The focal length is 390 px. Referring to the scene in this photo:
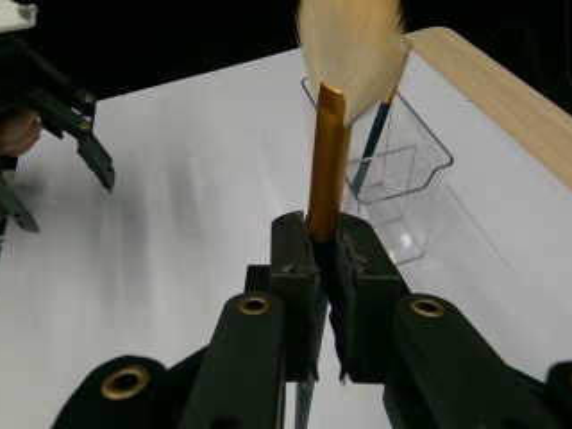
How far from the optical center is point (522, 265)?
0.976ft

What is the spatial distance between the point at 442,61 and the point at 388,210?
373 millimetres

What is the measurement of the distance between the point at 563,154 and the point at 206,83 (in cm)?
42.0

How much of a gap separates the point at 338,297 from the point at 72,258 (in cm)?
33.5

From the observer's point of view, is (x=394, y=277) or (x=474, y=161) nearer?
(x=394, y=277)

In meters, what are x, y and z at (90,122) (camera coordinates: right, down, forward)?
(-0.142, -0.067, 0.278)

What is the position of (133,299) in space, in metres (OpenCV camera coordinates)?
(-0.125, 0.070, 0.315)

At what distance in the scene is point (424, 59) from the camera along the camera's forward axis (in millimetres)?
532

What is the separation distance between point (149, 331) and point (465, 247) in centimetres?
25.7

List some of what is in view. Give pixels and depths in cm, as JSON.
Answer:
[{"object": "makeup brush", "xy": [329, 161], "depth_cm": 8.7}]

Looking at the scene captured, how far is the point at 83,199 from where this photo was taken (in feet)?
1.302

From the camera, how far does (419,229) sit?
277 mm

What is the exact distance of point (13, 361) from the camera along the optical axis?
0.291 m

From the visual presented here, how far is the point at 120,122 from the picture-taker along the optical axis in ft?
1.558

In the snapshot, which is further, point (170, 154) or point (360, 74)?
point (170, 154)

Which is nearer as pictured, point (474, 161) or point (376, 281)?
point (376, 281)

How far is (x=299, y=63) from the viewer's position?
1.699 ft

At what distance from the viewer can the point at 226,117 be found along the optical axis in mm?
459
